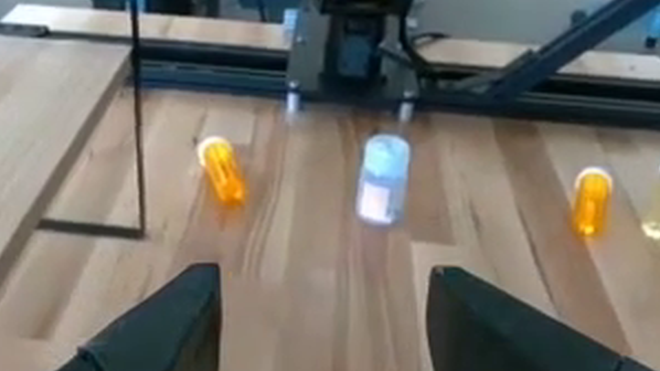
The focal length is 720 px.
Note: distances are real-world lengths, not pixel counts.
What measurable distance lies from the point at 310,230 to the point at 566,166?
9.93 inches

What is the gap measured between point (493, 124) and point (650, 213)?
0.172 m

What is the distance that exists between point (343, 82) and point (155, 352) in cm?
62.9

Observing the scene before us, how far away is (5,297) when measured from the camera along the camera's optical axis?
0.446 metres

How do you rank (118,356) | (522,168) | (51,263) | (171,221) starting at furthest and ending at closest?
1. (522,168)
2. (171,221)
3. (51,263)
4. (118,356)

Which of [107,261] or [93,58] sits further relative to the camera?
[107,261]

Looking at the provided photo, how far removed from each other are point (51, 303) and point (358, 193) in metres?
0.252

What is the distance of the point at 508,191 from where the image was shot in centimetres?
60.5

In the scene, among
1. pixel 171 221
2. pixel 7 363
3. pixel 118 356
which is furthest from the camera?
pixel 171 221

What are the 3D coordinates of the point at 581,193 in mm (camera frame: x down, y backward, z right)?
(6, -579, 196)

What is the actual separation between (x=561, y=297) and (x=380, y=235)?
132 millimetres

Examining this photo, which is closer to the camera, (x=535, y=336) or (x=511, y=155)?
(x=535, y=336)

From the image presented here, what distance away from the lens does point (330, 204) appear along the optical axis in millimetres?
566

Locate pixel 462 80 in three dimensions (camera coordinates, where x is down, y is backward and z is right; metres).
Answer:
(-0.104, -0.721, 0.129)

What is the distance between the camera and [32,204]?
0.966 ft

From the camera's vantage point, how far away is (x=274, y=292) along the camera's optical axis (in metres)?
0.476

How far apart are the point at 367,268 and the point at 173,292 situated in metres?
0.420

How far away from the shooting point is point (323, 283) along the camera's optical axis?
1.605 ft

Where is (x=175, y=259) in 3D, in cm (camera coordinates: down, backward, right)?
(5.2, -49.3, -10.8)

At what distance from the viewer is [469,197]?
0.590 meters

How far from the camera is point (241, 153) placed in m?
0.613

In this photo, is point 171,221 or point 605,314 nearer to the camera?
point 605,314

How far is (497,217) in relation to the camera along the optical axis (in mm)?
571
